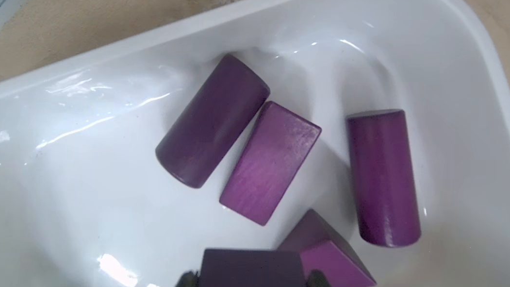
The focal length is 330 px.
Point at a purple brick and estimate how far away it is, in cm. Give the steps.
Location: (212, 122)
Endpoints: (173, 175), (251, 70)
Size in pixels = √((251 − 173)² + (175 − 70)²) = 131 px
Physical size ≈ 5.9 cm
Distance = focal length × physical size / size in pixels = 330 × 5.9 / 131 = 14.9 cm
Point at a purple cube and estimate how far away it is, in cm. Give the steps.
Location: (283, 136)
Endpoints: (241, 214), (295, 114)
Size in pixels = √((295 − 241)² + (214 − 114)²) = 114 px
Physical size ≈ 6.0 cm
Distance = focal length × physical size / size in pixels = 330 × 6.0 / 114 = 17.4 cm
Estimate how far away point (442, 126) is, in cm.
15.8
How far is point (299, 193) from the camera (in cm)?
18.4
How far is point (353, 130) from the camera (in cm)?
16.2
